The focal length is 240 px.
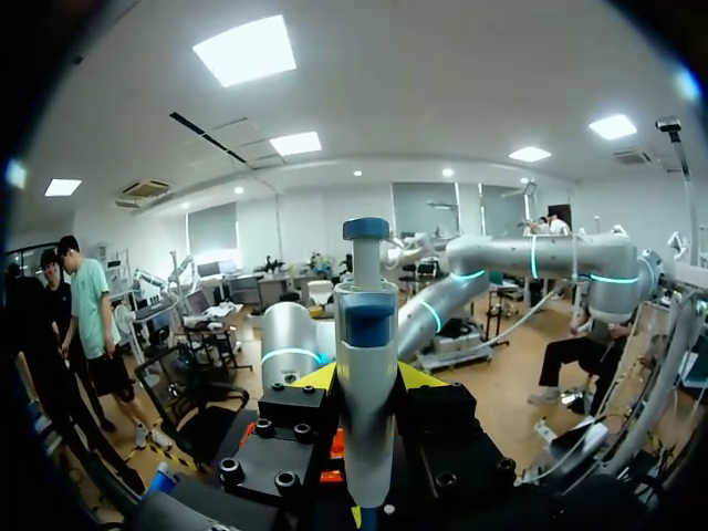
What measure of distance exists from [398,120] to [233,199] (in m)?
4.056

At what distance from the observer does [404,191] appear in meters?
5.198

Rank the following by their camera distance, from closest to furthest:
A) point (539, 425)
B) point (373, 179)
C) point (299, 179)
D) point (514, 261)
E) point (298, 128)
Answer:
point (514, 261) < point (539, 425) < point (298, 128) < point (299, 179) < point (373, 179)

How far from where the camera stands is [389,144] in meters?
3.032

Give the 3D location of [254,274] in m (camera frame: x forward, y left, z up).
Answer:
(4.191, 2.125, 0.038)

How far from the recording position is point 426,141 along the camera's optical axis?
2.921 metres

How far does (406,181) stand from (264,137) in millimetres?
3658

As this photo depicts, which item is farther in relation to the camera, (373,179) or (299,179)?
(373,179)

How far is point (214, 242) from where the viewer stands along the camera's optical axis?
4.867m

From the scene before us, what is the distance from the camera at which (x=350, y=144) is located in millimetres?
2942

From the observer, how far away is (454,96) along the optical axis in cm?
165.8

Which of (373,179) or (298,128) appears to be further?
(373,179)

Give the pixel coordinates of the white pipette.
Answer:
(364, 332)

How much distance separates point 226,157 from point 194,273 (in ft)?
5.442

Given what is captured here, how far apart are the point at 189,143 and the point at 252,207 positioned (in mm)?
3208

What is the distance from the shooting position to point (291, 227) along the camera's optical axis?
16.365 feet

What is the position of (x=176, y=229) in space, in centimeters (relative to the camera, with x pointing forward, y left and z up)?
(447.0, 480.8, 120.8)

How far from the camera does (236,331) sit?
11.208 feet
